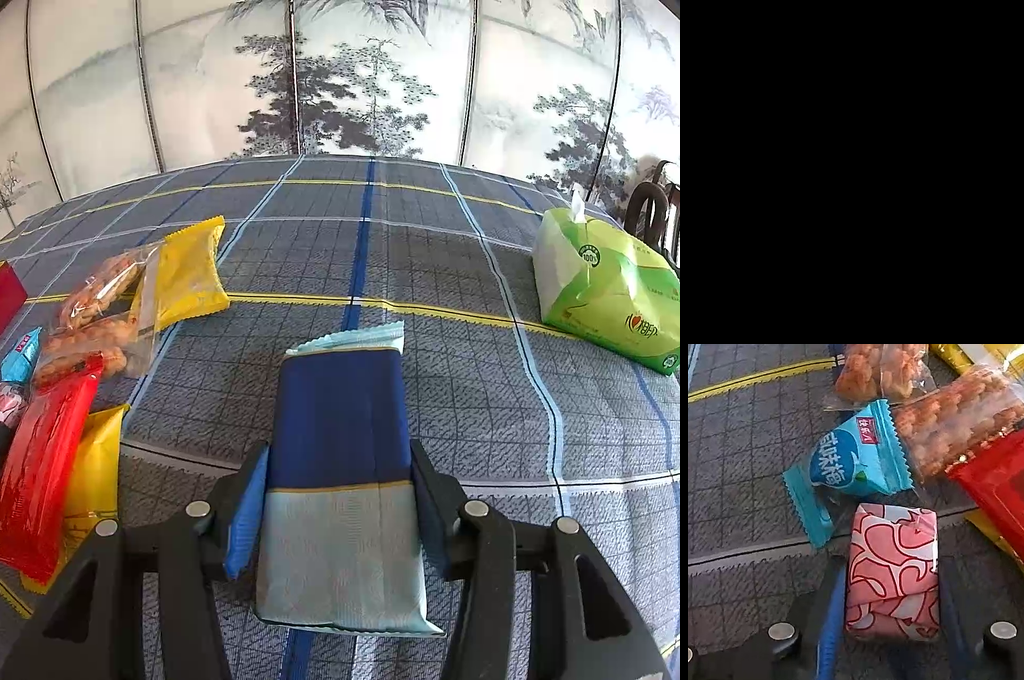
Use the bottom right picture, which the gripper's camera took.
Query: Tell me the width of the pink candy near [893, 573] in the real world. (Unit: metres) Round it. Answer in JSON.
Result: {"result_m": 0.03}
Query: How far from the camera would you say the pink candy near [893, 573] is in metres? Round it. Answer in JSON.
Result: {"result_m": 0.11}
